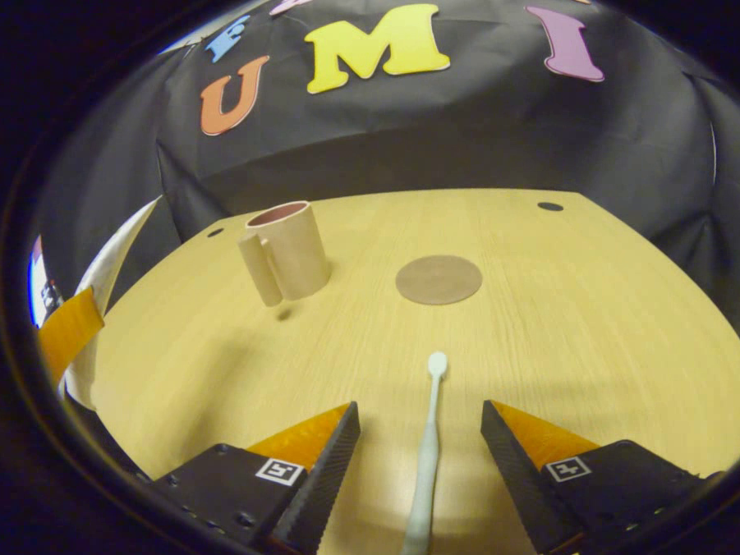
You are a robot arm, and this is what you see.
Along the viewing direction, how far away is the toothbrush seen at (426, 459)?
Around 0.115 m.
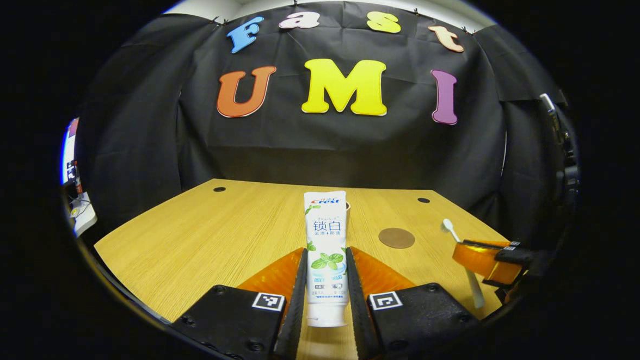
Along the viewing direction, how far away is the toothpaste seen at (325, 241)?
Around 0.125 m.
